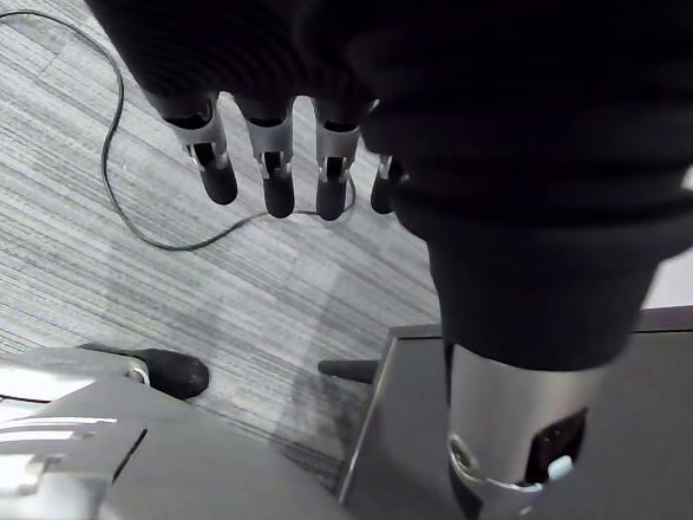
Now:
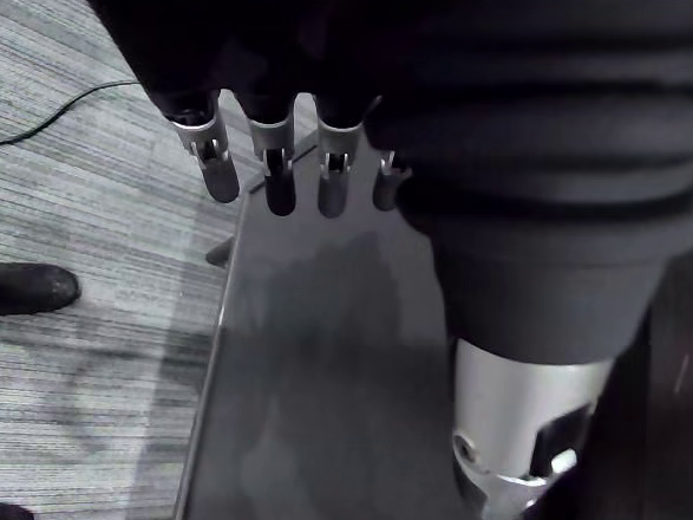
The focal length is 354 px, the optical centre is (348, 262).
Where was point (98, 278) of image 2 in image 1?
[226, 373]
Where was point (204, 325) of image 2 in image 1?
[304, 434]
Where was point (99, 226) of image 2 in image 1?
[238, 326]
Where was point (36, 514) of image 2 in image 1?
out of view
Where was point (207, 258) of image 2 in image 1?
[319, 366]
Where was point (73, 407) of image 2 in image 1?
hidden
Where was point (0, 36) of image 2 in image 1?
hidden
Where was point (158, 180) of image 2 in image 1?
[291, 289]
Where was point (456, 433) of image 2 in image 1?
on the gripper
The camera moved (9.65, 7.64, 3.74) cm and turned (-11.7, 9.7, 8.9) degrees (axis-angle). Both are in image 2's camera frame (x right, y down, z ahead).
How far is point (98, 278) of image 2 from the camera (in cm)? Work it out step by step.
Match in image 1: (226, 373)
Lens distortion: small
Corrected for the turn = (226, 373) rotated by (11.7, -9.7, -8.9) degrees = (176, 325)
Disparity in x = 176 − 98 = 78 px
Pixels from centre = 176 − 348 = -172 px
Depth = (focal length × move right − pixels from centre × move ahead) ÷ disparity = (354 × 9.65 − (-172) × 3.74) ÷ 78 = (3416.1 − (-643.28)) ÷ 78 = 4059.38 ÷ 78 = 52.0 cm
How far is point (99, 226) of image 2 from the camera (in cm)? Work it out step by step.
Match in image 1: (238, 326)
Lens distortion: small
Corrected for the turn = (238, 326) rotated by (11.7, -9.7, -8.9) degrees = (178, 277)
Disparity in x = 178 − 99 = 79 px
Pixels from centre = 178 − 348 = -170 px
Depth = (focal length × move right − pixels from centre × move ahead) ÷ disparity = (354 × 9.65 − (-170) × 3.74) ÷ 79 = (3416.1 − (-635.8)) ÷ 79 = 4051.9 ÷ 79 = 51.3 cm
